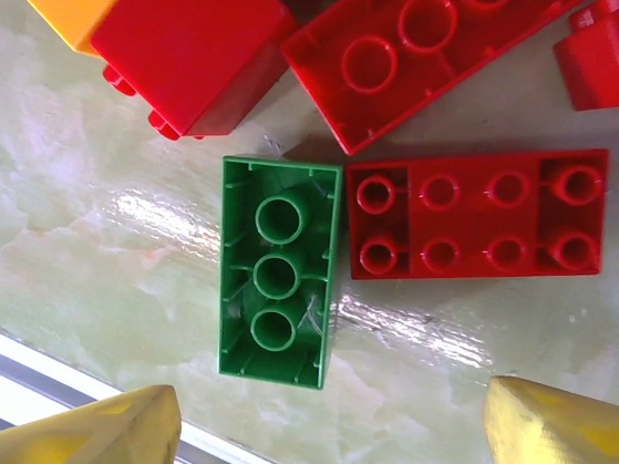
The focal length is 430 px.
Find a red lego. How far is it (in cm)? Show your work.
Position in the image: (511, 215)
Endpoints: (350, 221), (603, 211)
Size in the image = sqrt((603 - 350)^2 + (221 - 211)^2) = 253 px
Real size ≈ 6.2 cm
Distance = focal length * real size / size in the image = 430 * 6.2 / 253 = 10.5 cm
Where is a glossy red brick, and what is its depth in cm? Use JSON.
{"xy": [616, 58], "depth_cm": 8.8}
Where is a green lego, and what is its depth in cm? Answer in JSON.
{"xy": [281, 205], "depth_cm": 12.4}
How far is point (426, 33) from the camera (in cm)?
10.0
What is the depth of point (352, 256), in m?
0.116
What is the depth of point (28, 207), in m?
0.150
